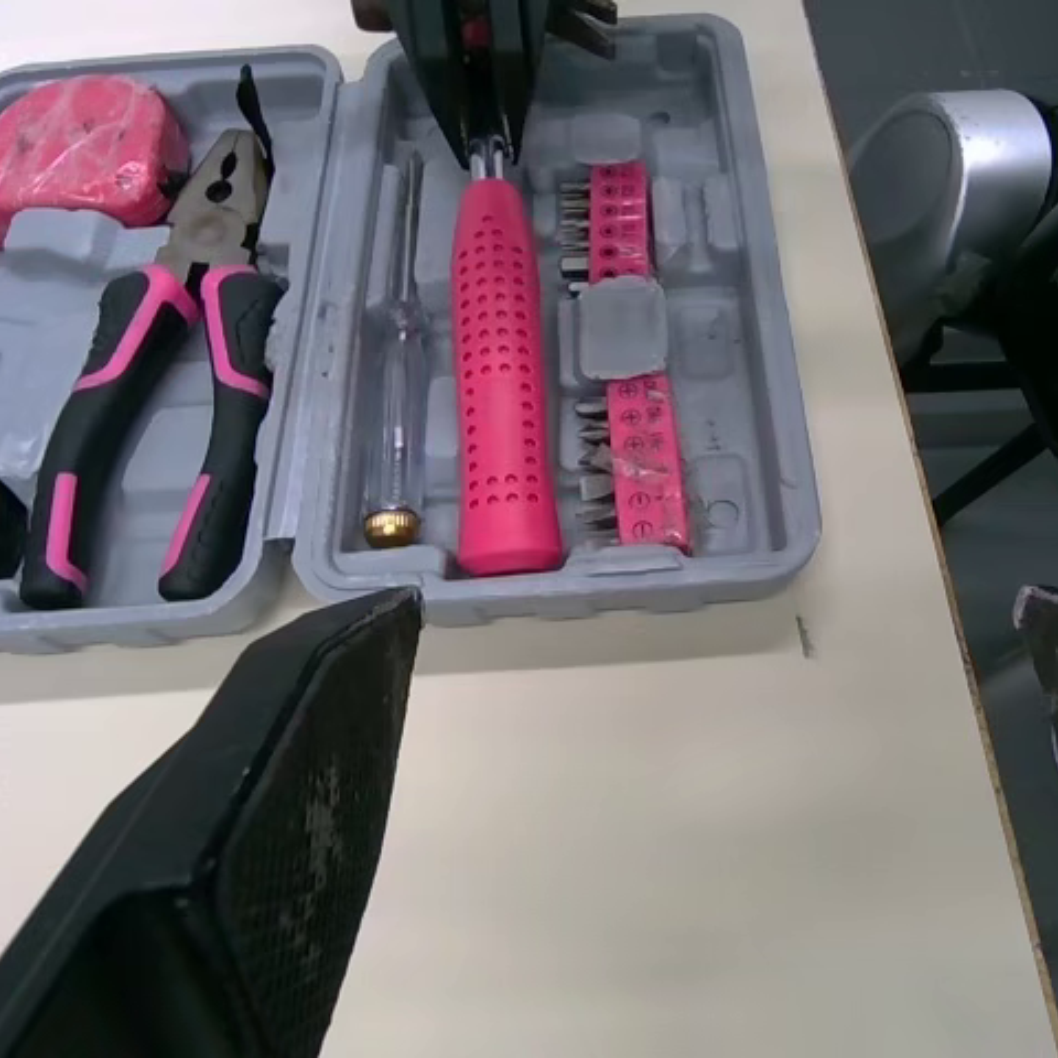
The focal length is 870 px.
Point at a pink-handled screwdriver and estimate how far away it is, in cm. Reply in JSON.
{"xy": [510, 534], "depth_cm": 19.3}
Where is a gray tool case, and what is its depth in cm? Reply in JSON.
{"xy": [369, 181], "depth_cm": 24.5}
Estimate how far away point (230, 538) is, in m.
0.202
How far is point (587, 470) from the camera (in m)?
0.213
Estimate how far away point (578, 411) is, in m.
0.214
